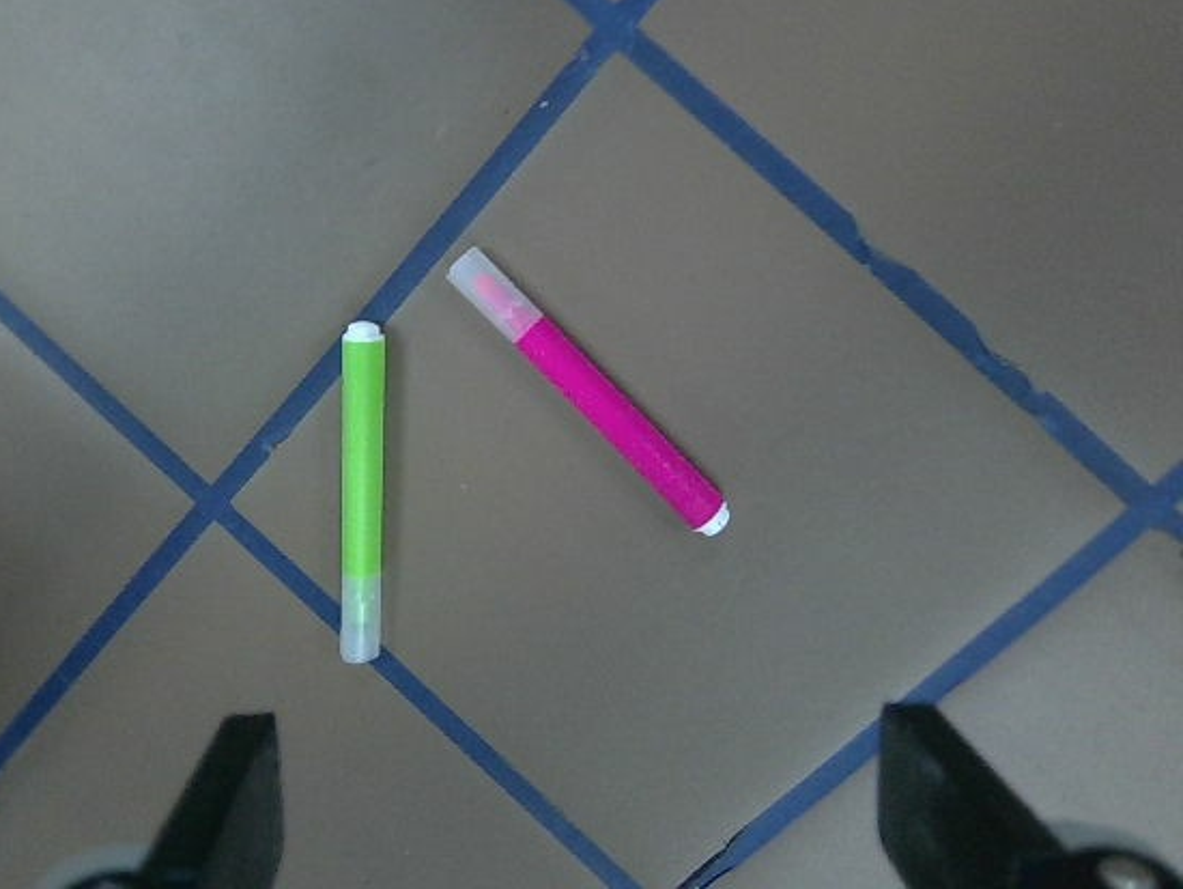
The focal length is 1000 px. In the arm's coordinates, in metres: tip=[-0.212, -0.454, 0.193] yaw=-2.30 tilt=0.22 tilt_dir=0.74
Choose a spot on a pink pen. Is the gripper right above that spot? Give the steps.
Pink pen: at (482, 285)
Going straight down, the gripper lands at: (658, 483)
Error right in the picture ≈ -0.061 m
Error up in the picture ≈ 0.071 m
Picture right, in the arm's axes = (cos(yaw), sin(yaw)) = (cos(-2.30), sin(-2.30)) = (-0.666, -0.746)
Picture up, in the arm's axes = (-sin(yaw), cos(yaw)) = (0.746, -0.666)
Move = error right · picture right + error up · picture up = -0.061 · (-0.666, -0.746) + 0.071 · (0.746, -0.666) = (0.094, -0.002) m
Goal = tip + move = (-0.212, -0.454) + (0.094, -0.002) = (-0.118, -0.456) m
Length of the move = √(0.094² + (-0.002)²) = 0.094 m
Lined up (within 0.02 m)? 0.094 ≥ 0.02, so no
